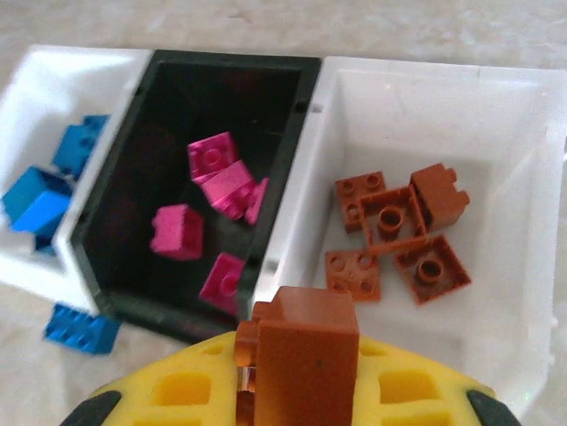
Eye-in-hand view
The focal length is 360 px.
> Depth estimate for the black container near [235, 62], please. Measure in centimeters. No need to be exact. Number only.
22
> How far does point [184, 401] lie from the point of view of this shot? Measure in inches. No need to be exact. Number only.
3
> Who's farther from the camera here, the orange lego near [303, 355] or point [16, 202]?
point [16, 202]
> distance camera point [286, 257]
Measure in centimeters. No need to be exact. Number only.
17
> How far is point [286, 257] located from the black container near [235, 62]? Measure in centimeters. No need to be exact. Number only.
13
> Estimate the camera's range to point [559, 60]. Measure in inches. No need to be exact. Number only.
10
